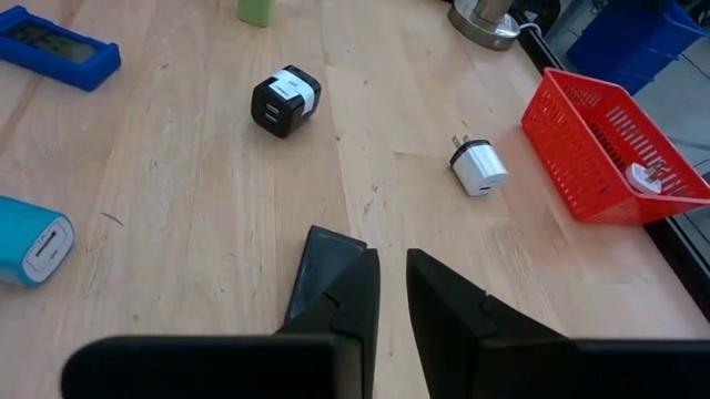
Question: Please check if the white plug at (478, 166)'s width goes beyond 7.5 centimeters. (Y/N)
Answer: N

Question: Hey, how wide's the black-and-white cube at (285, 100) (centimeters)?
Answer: approximately 4.9 centimeters

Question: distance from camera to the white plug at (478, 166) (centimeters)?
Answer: approximately 26.9 centimeters

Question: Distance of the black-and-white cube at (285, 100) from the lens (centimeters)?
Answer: approximately 23.4 centimeters

